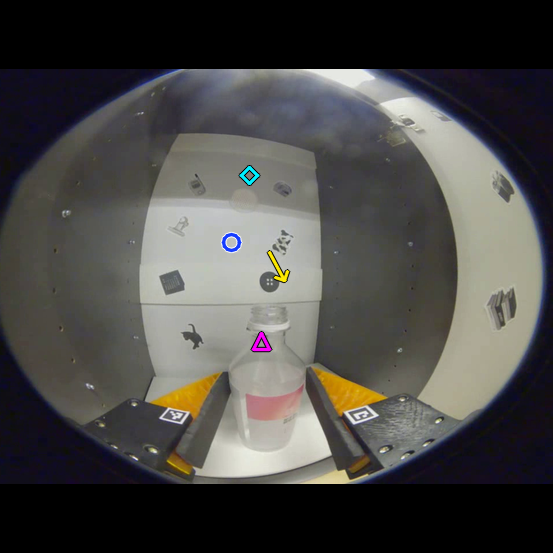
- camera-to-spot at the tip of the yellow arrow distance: 38 cm.
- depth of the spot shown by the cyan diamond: 36 cm.
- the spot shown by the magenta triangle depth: 12 cm.
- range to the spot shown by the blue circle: 34 cm.
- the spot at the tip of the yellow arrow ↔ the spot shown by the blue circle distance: 14 cm.
